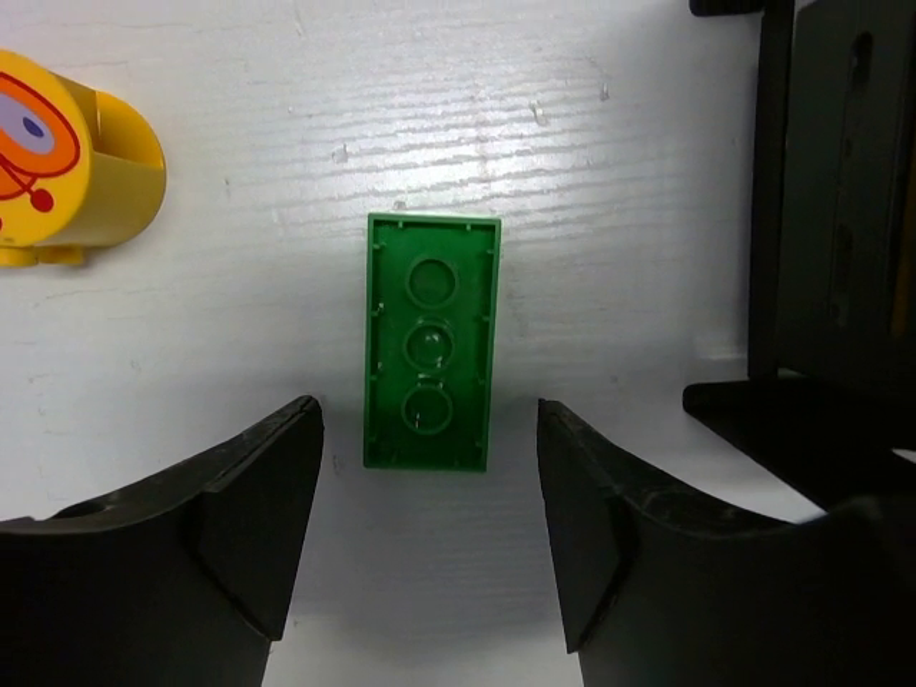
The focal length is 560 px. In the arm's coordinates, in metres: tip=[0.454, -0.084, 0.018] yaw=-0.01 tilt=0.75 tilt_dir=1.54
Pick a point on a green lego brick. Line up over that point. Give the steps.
Green lego brick: pixel (430, 341)
Going straight down, the gripper lands at: (427, 411)
Offset right in the picture ≈ 0.001 m
Offset up in the picture ≈ 0.019 m
Picture right, in the arm's axes = (cos(yaw), sin(yaw)) = (cos(-0.01), sin(-0.01)) = (1.000, -0.010)
Picture up, in the arm's axes = (-sin(yaw), cos(yaw)) = (0.010, 1.000)
Move = offset right · picture right + offset up · picture up = 0.001 · (1.000, -0.010) + 0.019 · (0.010, 1.000) = (0.001, 0.019) m
Target = tip + move = (0.454, -0.084) + (0.001, 0.019) = (0.455, -0.065) m
Distance to move = √(0.001² + 0.019²) = 0.019 m
Lined up already (within 0.02 m)? 0.019 < 0.02, so yes
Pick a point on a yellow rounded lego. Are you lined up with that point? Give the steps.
Yellow rounded lego: pixel (65, 158)
Going straight down, the gripper lands at: (427, 411)
Offset right in the picture ≈ -0.073 m
Offset up in the picture ≈ 0.059 m
Picture right, in the arm's axes = (cos(yaw), sin(yaw)) = (cos(-0.01), sin(-0.01)) = (1.000, -0.010)
Picture up, in the arm's axes = (-sin(yaw), cos(yaw)) = (0.010, 1.000)
Move = offset right · picture right + offset up · picture up = -0.073 · (1.000, -0.010) + 0.059 · (0.010, 1.000) = (-0.072, 0.060) m
Target = tip + move = (0.454, -0.084) + (-0.072, 0.060) = (0.382, -0.024) m
Distance to move = √((-0.072)² + 0.060²) = 0.094 m
Lined up (within 0.02 m)? 0.094 ≥ 0.02, so no
